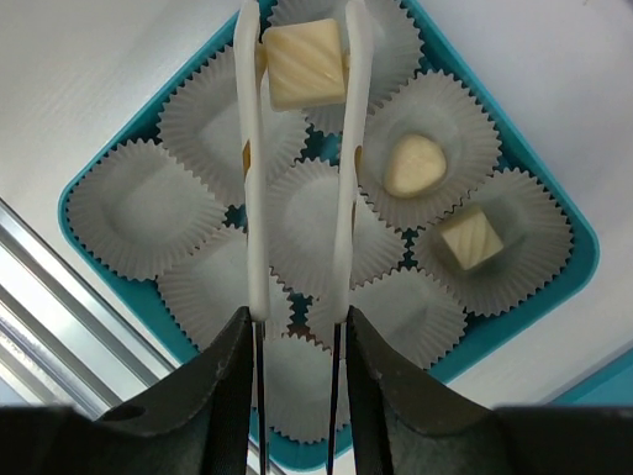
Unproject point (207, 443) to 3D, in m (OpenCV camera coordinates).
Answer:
(-0.014, 0.027, 0.063)

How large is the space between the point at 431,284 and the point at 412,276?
0.01 metres

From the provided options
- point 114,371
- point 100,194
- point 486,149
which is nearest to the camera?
point 486,149

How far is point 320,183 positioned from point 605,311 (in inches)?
6.81

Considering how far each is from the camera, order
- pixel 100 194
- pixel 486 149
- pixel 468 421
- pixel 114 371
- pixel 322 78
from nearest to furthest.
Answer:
pixel 468 421
pixel 322 78
pixel 486 149
pixel 100 194
pixel 114 371

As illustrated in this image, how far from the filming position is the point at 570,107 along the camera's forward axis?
24.6 centimetres

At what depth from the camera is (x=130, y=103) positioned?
26.3 centimetres

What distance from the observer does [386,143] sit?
9.99 inches

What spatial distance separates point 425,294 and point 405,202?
53mm

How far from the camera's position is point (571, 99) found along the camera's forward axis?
0.24 meters

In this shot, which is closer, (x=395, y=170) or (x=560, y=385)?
(x=395, y=170)

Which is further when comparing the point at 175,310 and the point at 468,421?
the point at 175,310

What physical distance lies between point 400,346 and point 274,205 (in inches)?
4.09

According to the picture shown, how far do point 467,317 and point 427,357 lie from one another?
0.095ft

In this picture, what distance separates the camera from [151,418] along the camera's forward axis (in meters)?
0.07

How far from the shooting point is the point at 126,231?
261 millimetres

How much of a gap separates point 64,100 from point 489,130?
0.23 m

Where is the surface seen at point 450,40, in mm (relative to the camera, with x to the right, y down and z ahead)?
(67, -99, 245)

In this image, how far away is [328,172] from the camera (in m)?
0.23

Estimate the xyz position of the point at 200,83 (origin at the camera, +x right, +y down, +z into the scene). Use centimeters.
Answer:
(-5.6, -7.4, 23.2)

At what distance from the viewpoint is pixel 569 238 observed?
0.752 ft

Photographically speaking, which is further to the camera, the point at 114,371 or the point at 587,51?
the point at 114,371

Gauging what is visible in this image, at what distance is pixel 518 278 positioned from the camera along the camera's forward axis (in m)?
0.25
